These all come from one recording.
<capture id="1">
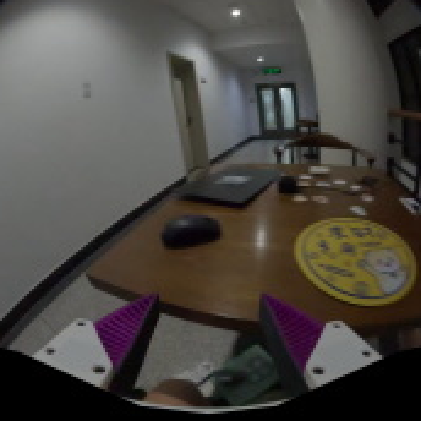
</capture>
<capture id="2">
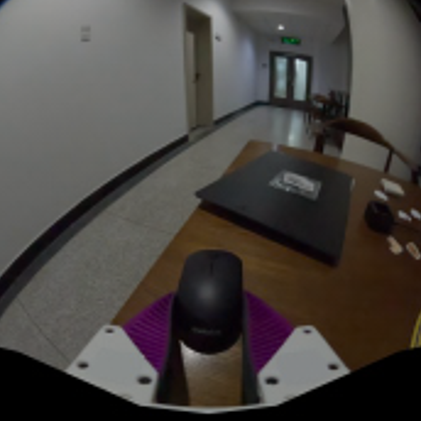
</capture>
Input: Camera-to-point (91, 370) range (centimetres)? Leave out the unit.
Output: 6
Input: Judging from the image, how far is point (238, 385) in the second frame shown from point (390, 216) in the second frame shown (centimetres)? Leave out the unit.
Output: 38
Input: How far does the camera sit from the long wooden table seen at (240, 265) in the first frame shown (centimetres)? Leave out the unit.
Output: 29
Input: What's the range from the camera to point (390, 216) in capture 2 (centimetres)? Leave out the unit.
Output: 30
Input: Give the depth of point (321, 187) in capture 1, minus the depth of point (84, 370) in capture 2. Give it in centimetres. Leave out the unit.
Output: 45
